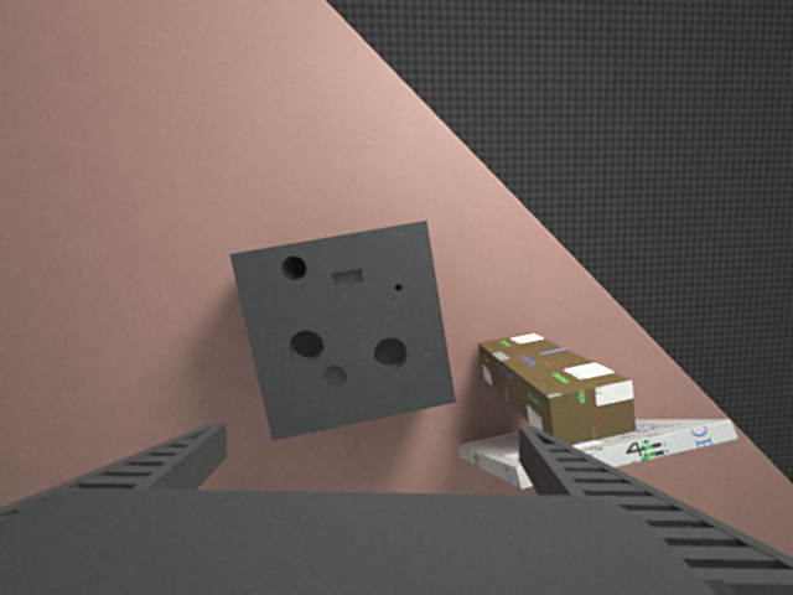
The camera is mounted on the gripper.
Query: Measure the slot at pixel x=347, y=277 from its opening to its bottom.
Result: around 0.3 centimetres
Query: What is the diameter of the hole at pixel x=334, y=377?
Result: around 1.6 centimetres
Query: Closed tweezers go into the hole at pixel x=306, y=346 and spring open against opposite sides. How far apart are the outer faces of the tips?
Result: around 2.2 centimetres
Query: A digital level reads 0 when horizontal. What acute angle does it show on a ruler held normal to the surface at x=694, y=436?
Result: around 66 deg
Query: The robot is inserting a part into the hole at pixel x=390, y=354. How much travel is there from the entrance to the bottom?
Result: around 1.2 centimetres
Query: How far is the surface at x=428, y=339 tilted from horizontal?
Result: around 0 deg
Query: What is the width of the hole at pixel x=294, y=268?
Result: around 1.6 centimetres
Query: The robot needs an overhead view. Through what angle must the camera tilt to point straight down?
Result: around 9 deg
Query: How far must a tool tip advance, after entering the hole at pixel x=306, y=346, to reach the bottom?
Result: around 1.4 centimetres
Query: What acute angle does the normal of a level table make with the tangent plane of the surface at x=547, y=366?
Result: around 0 deg
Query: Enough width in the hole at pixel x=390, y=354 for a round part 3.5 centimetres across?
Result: no
